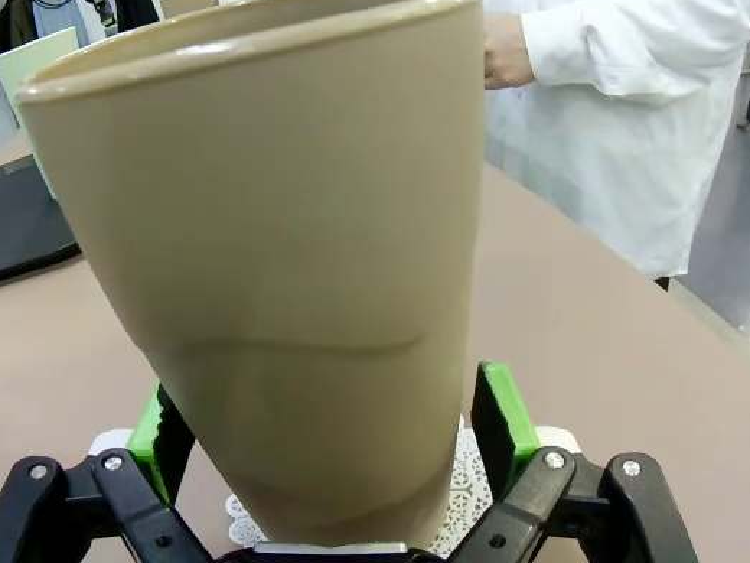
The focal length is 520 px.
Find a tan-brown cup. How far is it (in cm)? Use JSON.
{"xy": [261, 165], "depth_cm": 6.0}
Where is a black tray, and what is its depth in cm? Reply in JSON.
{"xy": [2, 230], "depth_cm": 43.9}
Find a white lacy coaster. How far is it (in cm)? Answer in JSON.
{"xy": [470, 494], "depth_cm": 16.4}
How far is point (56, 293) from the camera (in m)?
0.328
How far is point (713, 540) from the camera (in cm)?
11.9
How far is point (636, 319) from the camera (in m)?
0.219
